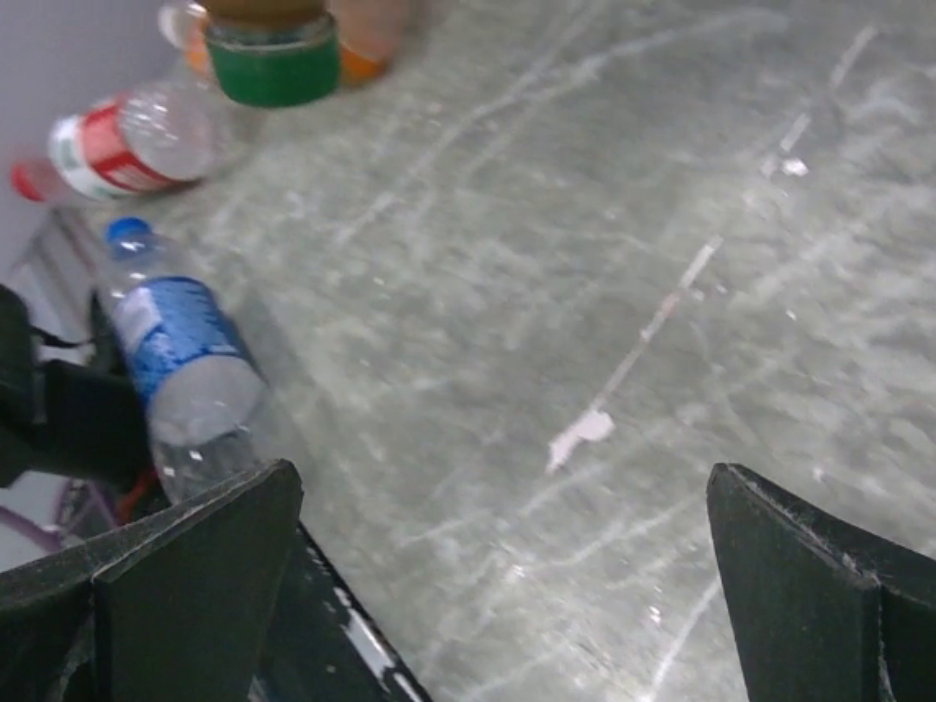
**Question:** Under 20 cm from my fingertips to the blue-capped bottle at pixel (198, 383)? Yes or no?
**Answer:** no

